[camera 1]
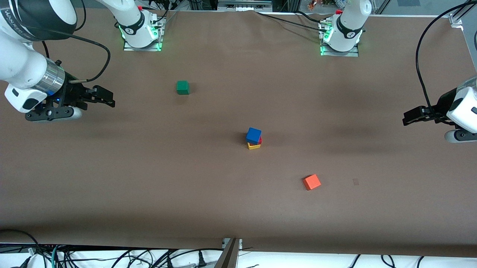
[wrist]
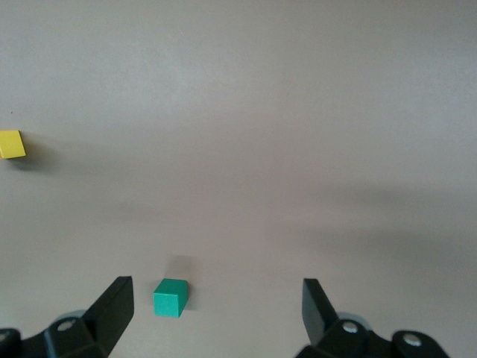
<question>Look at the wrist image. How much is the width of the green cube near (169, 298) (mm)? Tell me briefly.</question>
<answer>Approximately 69 mm.</answer>
